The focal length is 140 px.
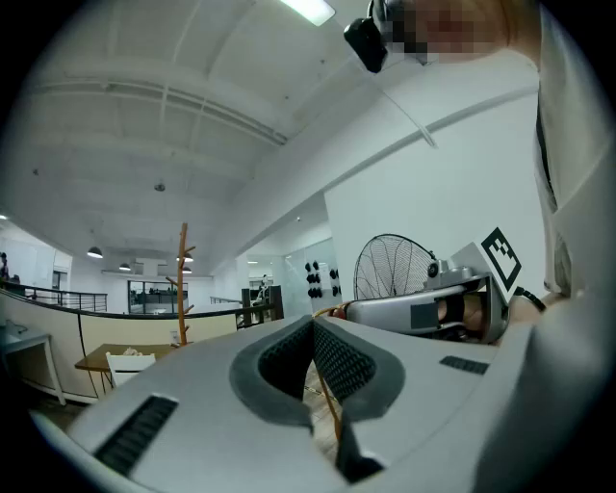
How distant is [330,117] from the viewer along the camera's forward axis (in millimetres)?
1511

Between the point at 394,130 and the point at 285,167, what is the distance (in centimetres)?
158.2

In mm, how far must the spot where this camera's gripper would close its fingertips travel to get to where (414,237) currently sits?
1073

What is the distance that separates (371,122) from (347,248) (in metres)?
1.272

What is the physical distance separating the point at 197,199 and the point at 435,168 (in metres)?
4.770

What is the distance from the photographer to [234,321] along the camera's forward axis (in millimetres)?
1563

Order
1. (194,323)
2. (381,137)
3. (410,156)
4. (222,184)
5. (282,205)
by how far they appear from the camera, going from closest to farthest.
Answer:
(410,156)
(381,137)
(194,323)
(282,205)
(222,184)

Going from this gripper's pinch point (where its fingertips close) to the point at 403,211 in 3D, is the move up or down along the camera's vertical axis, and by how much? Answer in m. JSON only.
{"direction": "up", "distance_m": 0.301}

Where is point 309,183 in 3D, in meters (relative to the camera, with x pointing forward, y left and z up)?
(1.643, 0.009, 0.726)

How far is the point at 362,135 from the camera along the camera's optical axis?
1.180 meters

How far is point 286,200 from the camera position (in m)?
1.940

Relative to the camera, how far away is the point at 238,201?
348.5 centimetres

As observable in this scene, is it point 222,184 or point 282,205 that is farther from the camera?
point 222,184

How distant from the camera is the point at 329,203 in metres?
1.468

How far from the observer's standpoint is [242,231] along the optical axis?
3.058m

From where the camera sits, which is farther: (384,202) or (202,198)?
(202,198)

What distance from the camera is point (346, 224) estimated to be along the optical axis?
4.263 feet

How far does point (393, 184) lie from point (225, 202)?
419.9 centimetres

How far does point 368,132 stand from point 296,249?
13.555 ft

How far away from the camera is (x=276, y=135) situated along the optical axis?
194.4 centimetres

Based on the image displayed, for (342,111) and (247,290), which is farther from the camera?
(247,290)

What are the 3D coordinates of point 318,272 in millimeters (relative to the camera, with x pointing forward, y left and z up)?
(4187, -233, -806)

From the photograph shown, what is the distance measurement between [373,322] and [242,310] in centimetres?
200.5

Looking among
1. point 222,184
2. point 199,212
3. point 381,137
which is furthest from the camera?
point 199,212

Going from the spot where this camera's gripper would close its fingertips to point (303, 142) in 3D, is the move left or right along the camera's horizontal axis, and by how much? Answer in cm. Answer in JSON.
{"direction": "left", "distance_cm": 10.1}

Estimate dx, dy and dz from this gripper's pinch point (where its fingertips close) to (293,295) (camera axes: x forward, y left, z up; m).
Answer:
(4.815, 0.609, -1.732)

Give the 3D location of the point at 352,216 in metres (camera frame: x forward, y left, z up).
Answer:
(1.265, -0.384, 0.256)
